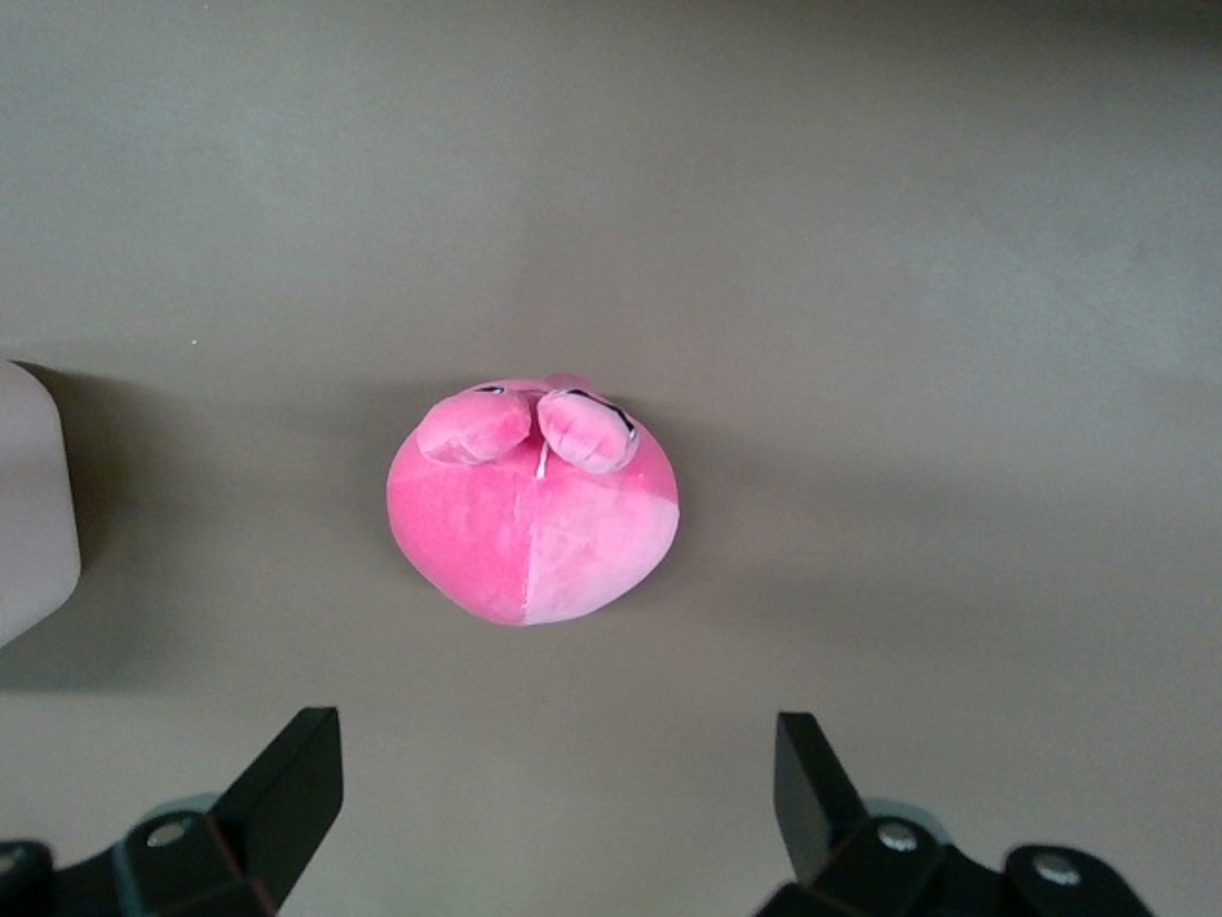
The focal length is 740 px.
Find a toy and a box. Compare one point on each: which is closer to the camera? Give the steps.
Toy: at (533, 501), depth ~ 41.3 cm
Box: at (29, 497), depth ~ 49.2 cm
Comparison: 41.3 < 49.2
Answer: toy
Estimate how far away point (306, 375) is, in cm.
53.4
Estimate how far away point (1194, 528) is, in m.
0.56
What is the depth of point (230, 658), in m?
0.58
